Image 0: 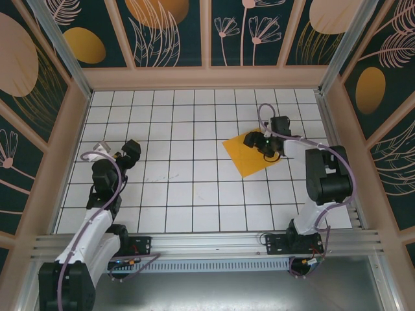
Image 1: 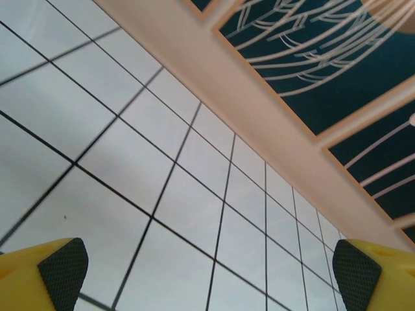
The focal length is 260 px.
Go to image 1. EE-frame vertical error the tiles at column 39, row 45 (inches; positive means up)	2
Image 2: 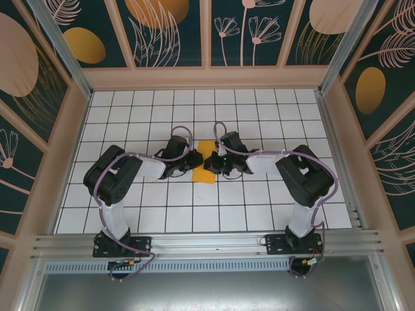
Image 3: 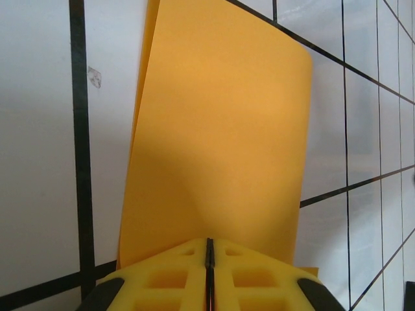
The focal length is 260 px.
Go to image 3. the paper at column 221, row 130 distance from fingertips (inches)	2
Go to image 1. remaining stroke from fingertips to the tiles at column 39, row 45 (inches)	10
